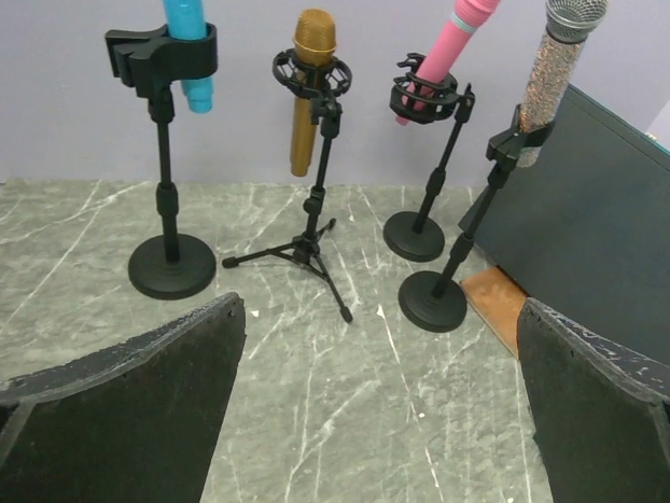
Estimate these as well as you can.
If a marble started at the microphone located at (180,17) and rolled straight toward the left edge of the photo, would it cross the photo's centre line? No
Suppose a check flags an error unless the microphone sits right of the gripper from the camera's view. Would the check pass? No
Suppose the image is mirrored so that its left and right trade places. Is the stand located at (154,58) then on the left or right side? Right
